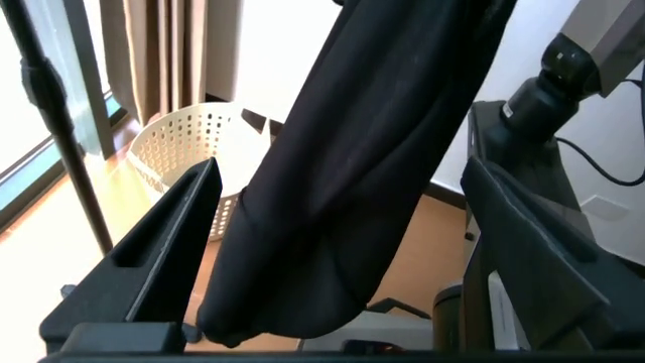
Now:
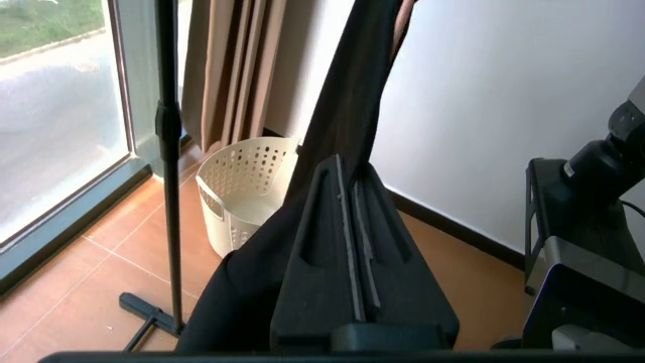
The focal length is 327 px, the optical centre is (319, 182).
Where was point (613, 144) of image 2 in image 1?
[547, 80]
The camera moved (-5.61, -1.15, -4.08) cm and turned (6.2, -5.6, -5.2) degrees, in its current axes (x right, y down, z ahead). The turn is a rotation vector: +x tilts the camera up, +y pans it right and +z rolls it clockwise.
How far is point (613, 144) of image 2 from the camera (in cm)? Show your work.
Match in image 1: (547, 80)
Lens distortion: small
Without the rotation = (547, 80) rotated by (-6.2, 5.6, 5.2) degrees = (599, 135)
Parallax in x = 599 - 613 = -14 px
Pixels from centre = 599 - 319 = 280 px
Depth = (focal length * move right - pixels from centre * move ahead) / parallax = (327 * (-5.61) - 280 * (-4.08)) / (-14) = (-1834.47 - (-1142.4)) / (-14) = -692.07 / (-14) = 49.4 cm
